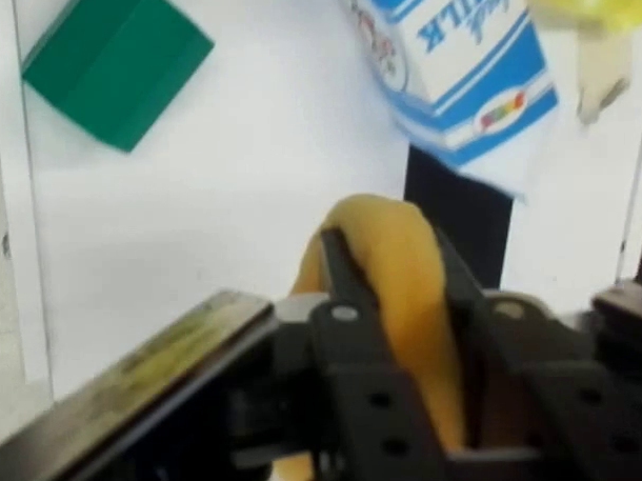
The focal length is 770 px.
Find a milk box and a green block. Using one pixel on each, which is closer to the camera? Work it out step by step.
Milk box: pixel (455, 26), depth: about 22.1 cm
Green block: pixel (118, 56), depth: about 19.8 cm
Comparison: 19.8 < 22.1
Closer to the camera: green block
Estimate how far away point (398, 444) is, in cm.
9.1
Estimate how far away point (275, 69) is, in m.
0.254
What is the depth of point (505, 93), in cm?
23.3
